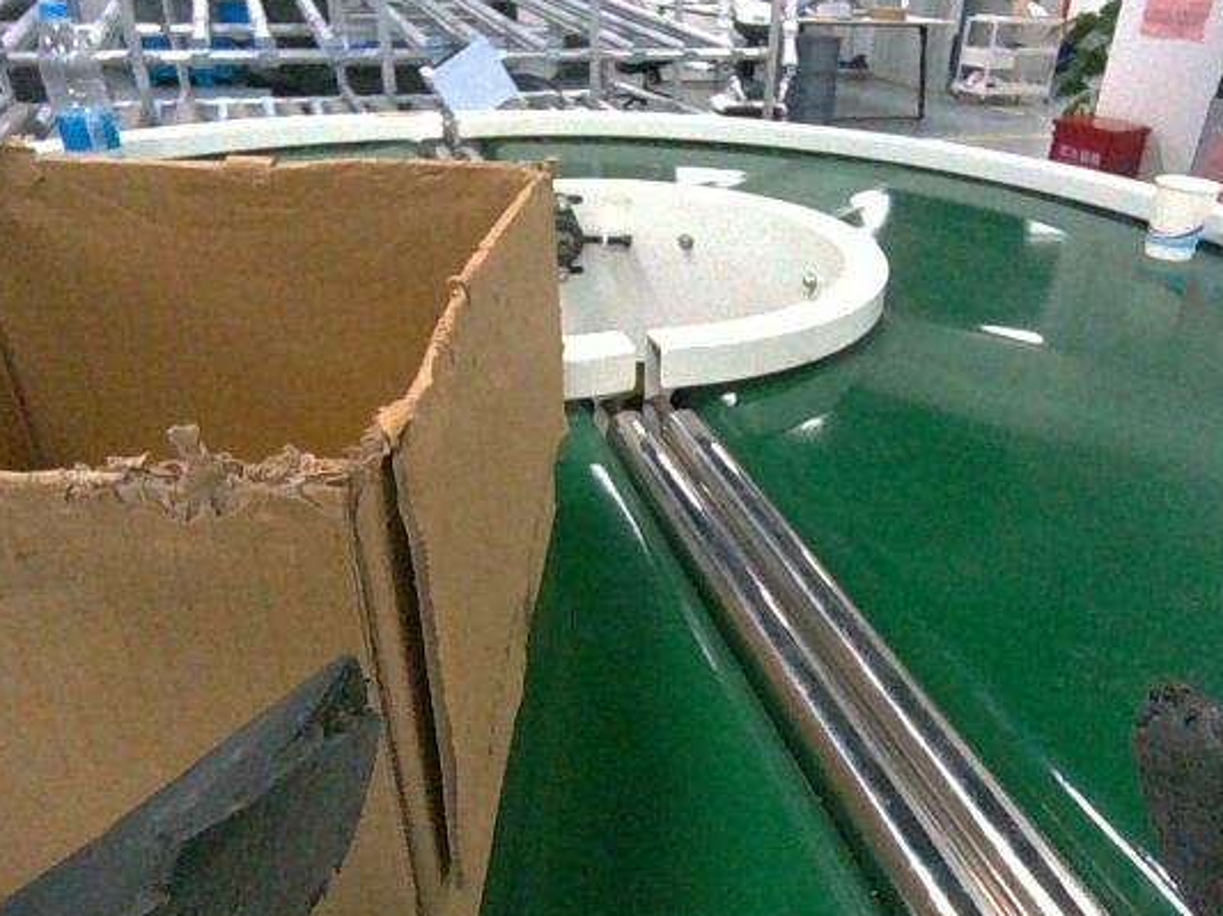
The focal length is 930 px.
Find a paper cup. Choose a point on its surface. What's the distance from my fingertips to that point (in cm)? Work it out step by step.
Where the fingertips would meet: pixel (753, 692), depth ≈ 10.1 cm
Paper cup: pixel (1175, 212), depth ≈ 106.9 cm
Forward = object depth − fingertip depth = 106.9 − 10.1 = 96.8 cm
Right of the fingertips ≈ 57.9 cm
Down from the fingertips ≈ -33.9 cm
Straight-line distance = √(forward² + right² + down²) = √(96.8² + 57.9² + (-33.9)²) = 117.8 cm
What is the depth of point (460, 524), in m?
0.234
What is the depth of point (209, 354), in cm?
50.1
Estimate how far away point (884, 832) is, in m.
0.362
